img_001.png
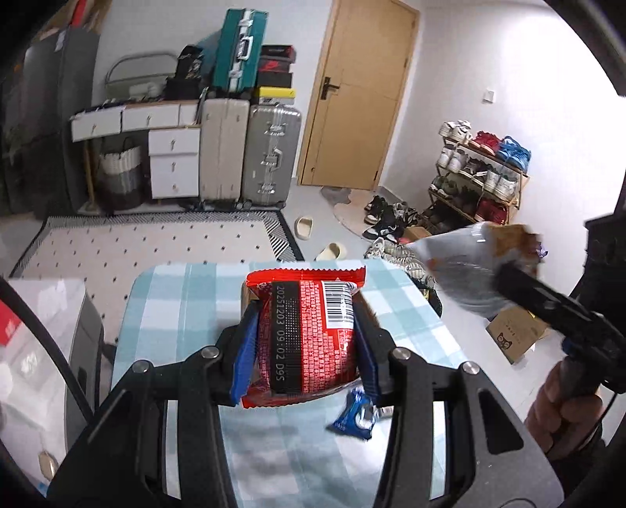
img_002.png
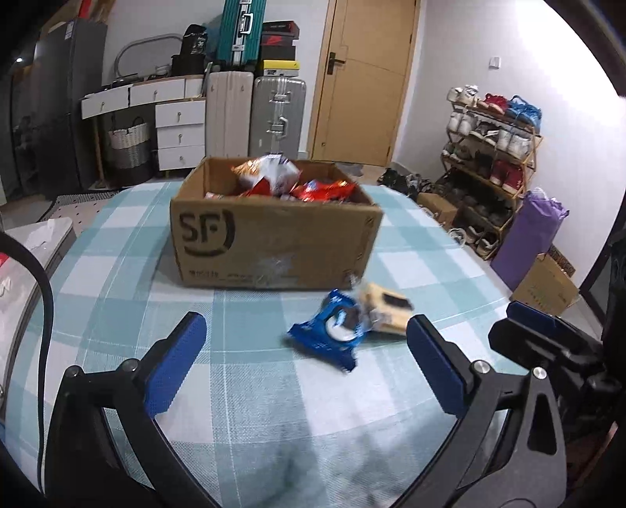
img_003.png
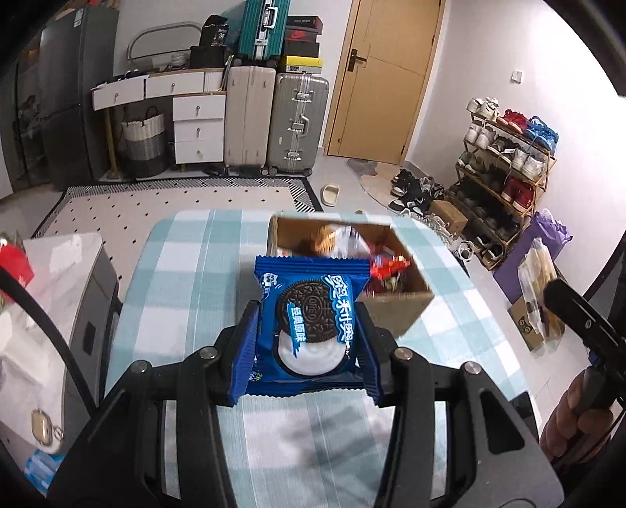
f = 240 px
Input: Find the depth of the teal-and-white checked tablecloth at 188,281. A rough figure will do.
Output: 1 ft
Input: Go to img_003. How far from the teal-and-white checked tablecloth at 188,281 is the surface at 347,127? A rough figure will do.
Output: 7 ft
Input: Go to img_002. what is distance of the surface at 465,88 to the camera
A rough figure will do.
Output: 4 ft
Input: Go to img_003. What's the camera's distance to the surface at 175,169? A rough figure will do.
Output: 5 ft
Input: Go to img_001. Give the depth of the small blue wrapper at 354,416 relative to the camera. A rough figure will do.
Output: 1 ft
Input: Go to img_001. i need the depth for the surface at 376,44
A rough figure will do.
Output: 6 ft
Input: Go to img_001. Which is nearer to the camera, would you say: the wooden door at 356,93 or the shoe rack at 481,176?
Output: The shoe rack
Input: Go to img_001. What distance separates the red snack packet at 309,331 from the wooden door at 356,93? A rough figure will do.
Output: 8 ft
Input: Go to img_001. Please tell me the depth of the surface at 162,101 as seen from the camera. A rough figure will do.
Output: 4 ft
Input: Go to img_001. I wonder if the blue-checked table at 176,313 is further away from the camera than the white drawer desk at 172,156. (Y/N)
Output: N
